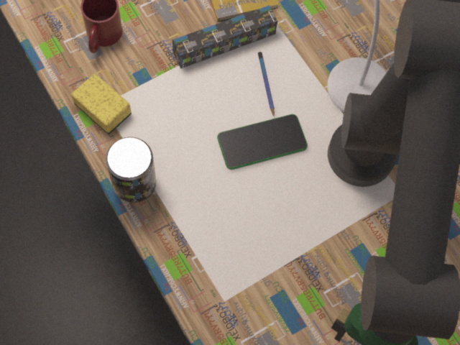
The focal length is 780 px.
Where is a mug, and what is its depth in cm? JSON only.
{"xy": [101, 29], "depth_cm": 136.7}
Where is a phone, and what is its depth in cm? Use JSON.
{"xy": [261, 141], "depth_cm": 135.1}
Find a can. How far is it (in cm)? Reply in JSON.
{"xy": [131, 169], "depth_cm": 121.3}
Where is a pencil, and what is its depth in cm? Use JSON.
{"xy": [266, 83], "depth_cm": 139.5}
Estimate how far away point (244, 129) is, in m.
1.359
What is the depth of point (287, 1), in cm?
147.1
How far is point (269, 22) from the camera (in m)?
1.398
